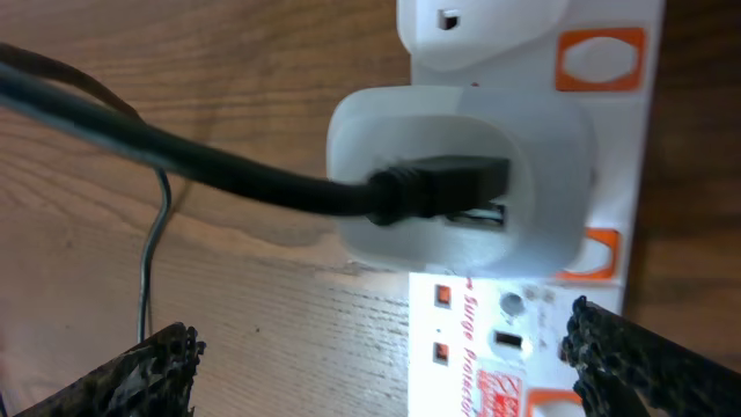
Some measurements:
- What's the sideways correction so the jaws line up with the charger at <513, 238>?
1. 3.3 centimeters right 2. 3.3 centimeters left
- 1.
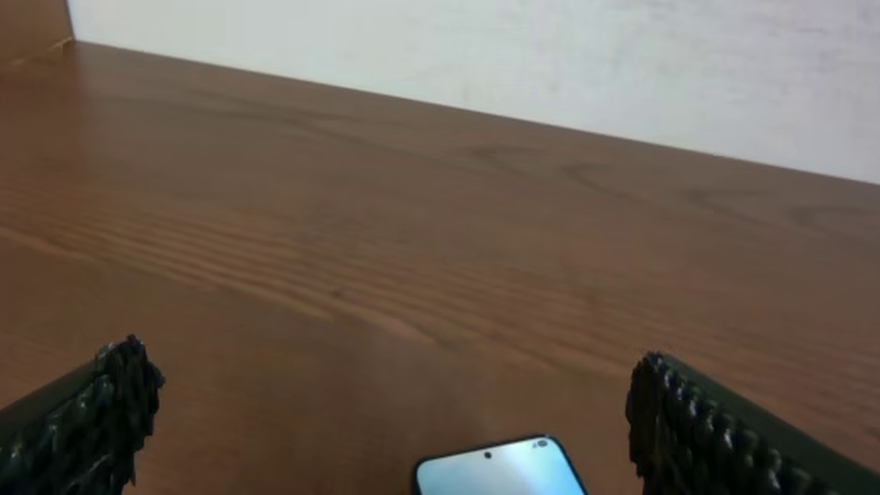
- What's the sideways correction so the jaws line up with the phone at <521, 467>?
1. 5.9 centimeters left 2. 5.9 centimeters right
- 2.
